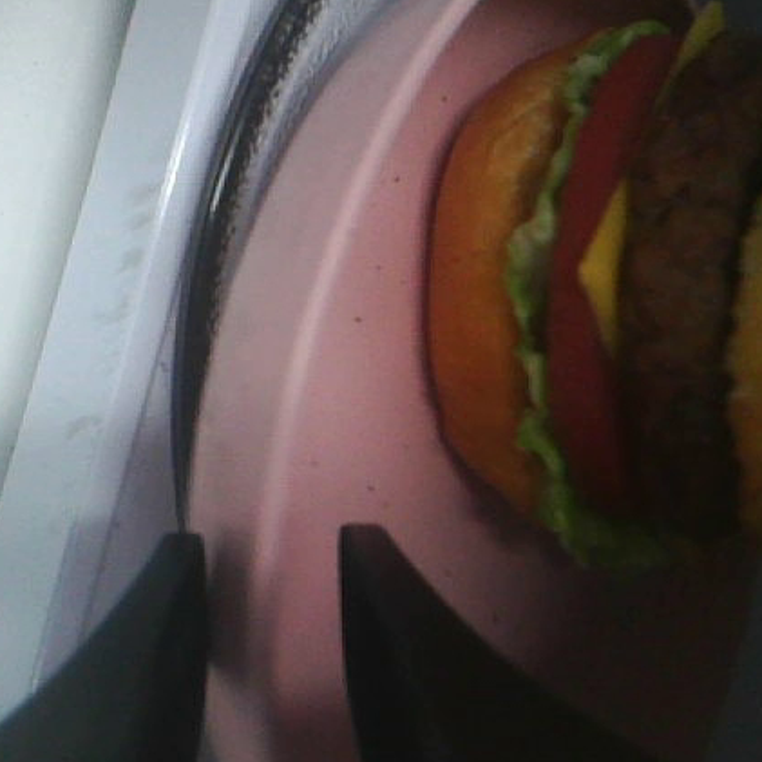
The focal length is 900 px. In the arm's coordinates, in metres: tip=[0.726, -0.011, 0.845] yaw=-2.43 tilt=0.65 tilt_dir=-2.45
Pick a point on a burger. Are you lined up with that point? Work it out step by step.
Burger: at (636, 290)
Going straight down, the gripper lands at: (93, 458)
Offset right in the image ~ 0.073 m
Offset up in the image ~ 0.030 m
Image right, in the arm's axes = (cos(yaw), sin(yaw)) = (cos(-2.43), sin(-2.43)) = (-0.757, -0.653)
Image up, in the arm's axes = (-sin(yaw), cos(yaw)) = (0.653, -0.757)
Move = offset right * image right + offset up * image up = 0.073 * (-0.757, -0.653) + 0.030 * (0.653, -0.757) = (-0.036, -0.070) m
New position = tip + move = (0.726, -0.011) + (-0.036, -0.070) = (0.690, -0.081) m
Length of the move = sqrt((-0.036)**2 + (-0.070)**2) = 0.079 m
Lined up (within 0.02 m)? 0.079 >= 0.02, so no
